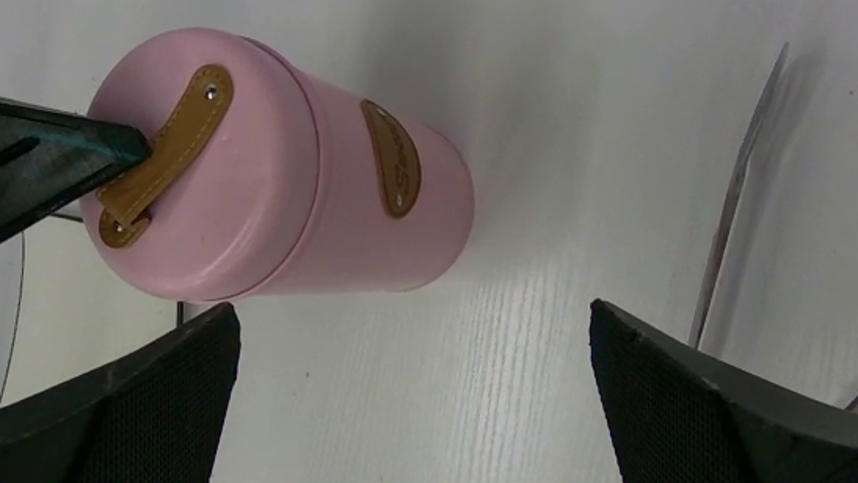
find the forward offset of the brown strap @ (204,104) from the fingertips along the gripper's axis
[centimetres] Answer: Approximately 9.8 cm.
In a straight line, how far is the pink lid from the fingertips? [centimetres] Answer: Approximately 9.9 cm.
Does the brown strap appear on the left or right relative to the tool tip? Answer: Left.
